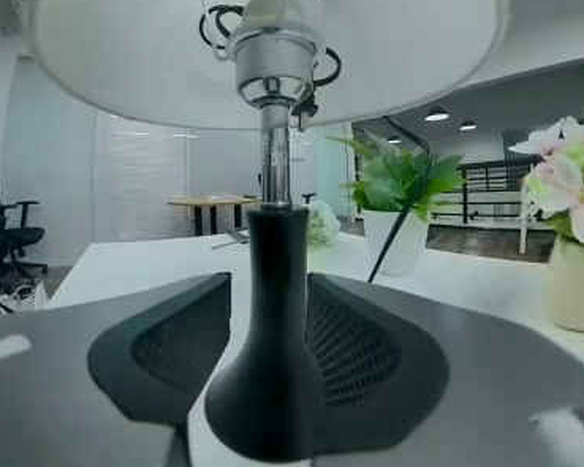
Depth comparison of the spot at pixel <328, 179> and the spot at pixel <371, 174>: the farther is the spot at pixel <328, 179>.
The segment joining the spot at pixel <140, 211> and the spot at pixel <307, 163> has a length of 8.5 ft.
Between the spot at pixel <140, 211> and the spot at pixel <412, 176>, the nearer to the camera turns out to be the spot at pixel <412, 176>.
Straight-line distance, the spot at pixel <371, 174> to the spot at pixel <434, 244>: 9.9 ft.
Along the camera's viewing axis, the spot at pixel <307, 163> is 12.4 ft out.
